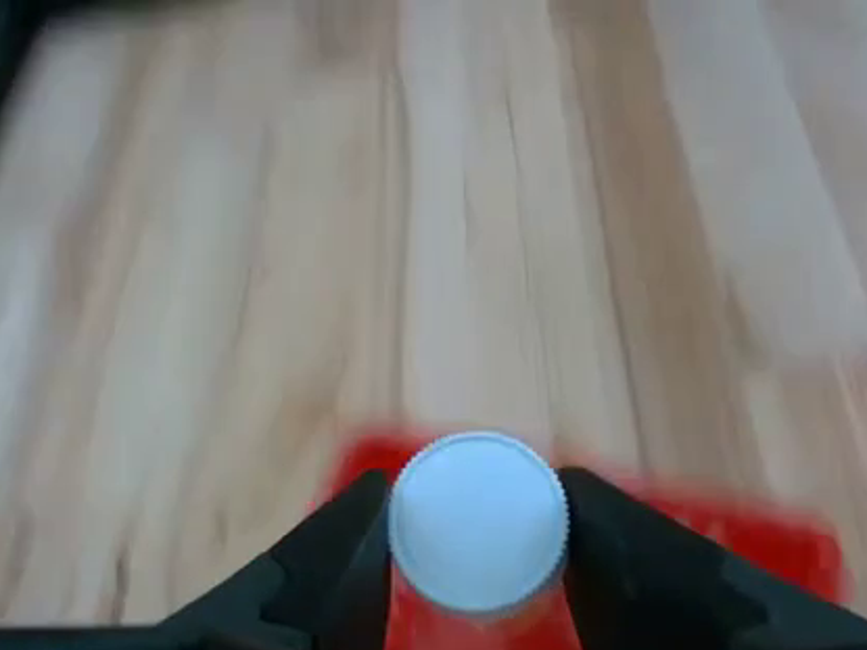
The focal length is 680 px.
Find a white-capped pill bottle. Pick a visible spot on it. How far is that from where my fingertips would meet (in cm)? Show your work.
Where the fingertips would meet: pixel (484, 503), depth ~ 11.0 cm
White-capped pill bottle: pixel (477, 521), depth ~ 9.6 cm
Ahead = object depth - fingertip depth = 9.6 - 11.0 = -1.4 cm
Right of the fingertips ~ -0.2 cm
Down from the fingertips ~ 0.0 cm
Straight-line distance = sqrt(ahead**2 + right**2 + down**2) = sqrt((-1.4)**2 + (-0.2)**2 + 0.0**2) = 1.4 cm
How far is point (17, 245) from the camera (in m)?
0.334
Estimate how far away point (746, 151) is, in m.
0.256
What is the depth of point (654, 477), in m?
0.206
